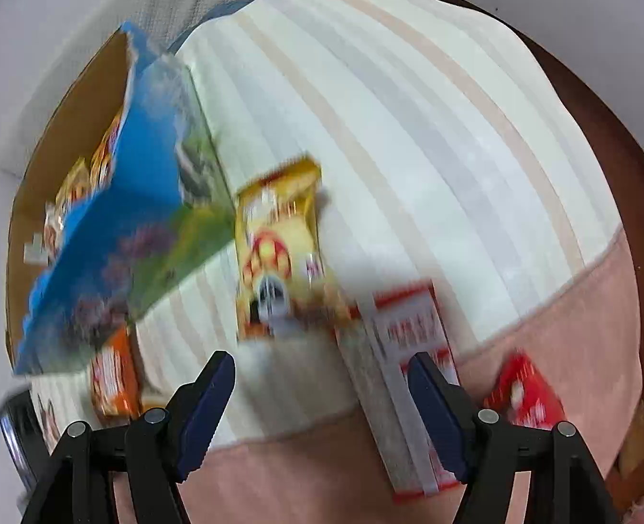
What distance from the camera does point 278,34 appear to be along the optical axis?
0.735 ft

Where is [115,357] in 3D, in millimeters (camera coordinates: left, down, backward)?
(212, 96, -230)

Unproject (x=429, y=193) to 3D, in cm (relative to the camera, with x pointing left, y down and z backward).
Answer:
(-6.3, -4.0, -15.8)

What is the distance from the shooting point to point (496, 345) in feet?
0.456

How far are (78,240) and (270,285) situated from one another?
11.2 centimetres

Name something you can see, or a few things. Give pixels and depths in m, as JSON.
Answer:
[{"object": "red packet", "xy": [528, 394], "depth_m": 0.123}, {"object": "yellow packet", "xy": [275, 250], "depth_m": 0.163}, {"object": "long white-and-red packet", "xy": [400, 392], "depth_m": 0.153}, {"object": "pink blanket", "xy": [299, 504], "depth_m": 0.174}]

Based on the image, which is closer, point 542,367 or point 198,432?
point 198,432

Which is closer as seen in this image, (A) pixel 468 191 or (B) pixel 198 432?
(B) pixel 198 432

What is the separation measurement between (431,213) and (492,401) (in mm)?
118

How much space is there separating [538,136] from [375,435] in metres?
0.220

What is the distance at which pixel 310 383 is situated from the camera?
0.178m

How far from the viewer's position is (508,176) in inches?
5.61

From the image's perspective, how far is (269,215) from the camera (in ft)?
0.550

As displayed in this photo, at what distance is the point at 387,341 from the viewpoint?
15.9cm

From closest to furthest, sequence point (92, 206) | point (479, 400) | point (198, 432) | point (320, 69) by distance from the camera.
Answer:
point (198, 432) < point (92, 206) < point (479, 400) < point (320, 69)

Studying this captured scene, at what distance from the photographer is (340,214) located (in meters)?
0.175

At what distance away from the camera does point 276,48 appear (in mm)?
219

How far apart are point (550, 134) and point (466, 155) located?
0.068 meters
